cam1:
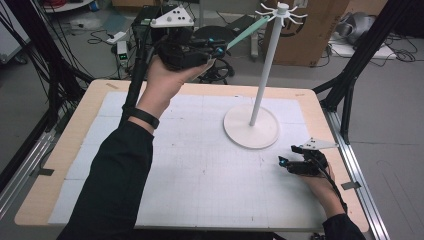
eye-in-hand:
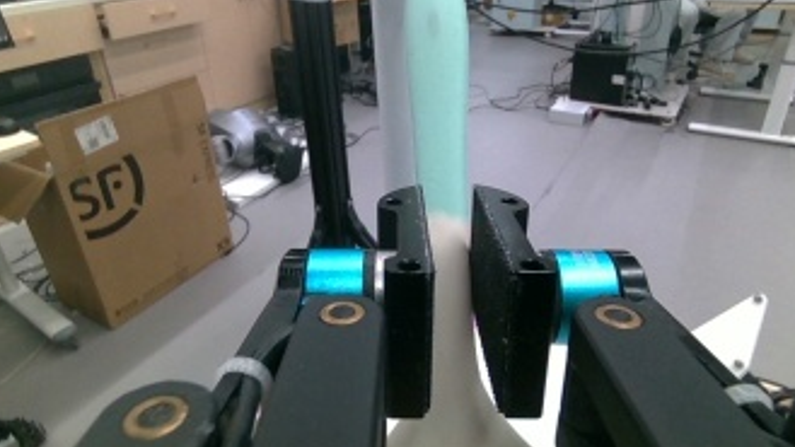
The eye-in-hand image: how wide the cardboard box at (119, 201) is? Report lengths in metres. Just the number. 0.61
